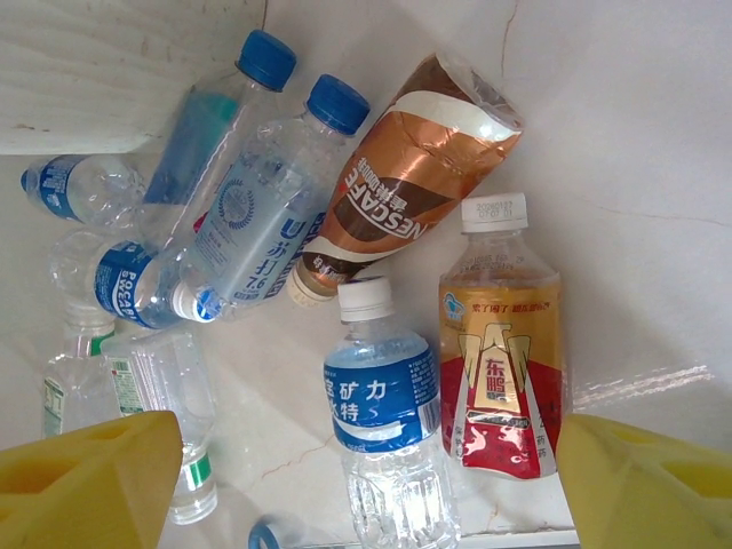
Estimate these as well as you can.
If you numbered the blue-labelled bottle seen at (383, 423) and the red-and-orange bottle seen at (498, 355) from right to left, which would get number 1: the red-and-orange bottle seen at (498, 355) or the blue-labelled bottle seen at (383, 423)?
the red-and-orange bottle
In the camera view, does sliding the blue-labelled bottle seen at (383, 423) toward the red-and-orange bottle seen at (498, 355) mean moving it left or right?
right
